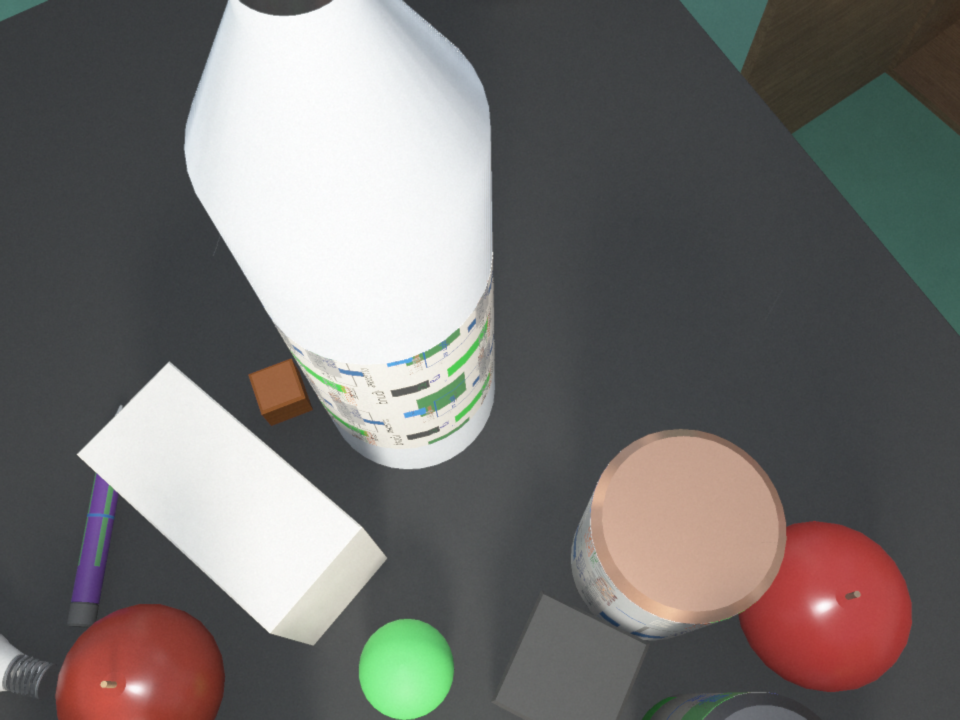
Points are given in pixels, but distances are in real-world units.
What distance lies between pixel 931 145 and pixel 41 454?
136.1cm

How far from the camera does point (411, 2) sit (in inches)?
22.35

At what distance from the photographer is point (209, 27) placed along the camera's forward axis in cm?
56.4

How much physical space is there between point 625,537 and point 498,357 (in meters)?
0.165

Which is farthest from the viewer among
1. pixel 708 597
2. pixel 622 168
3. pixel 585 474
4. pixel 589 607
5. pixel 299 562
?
pixel 622 168

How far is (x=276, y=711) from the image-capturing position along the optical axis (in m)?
0.424

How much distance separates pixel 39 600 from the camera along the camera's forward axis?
444mm

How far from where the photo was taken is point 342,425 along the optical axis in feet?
1.384

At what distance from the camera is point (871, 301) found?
1.610 ft

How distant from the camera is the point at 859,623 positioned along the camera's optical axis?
1.213 feet

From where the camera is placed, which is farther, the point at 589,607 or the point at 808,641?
the point at 589,607

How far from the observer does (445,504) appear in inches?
17.98

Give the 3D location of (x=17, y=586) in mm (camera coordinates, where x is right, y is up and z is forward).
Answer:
(-228, -111, 447)

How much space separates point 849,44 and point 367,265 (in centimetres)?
119.9

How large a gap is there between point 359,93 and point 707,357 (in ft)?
1.018

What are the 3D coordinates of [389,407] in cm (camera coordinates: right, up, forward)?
(-3.6, -1.9, 36.6)

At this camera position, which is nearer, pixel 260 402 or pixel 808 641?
pixel 808 641
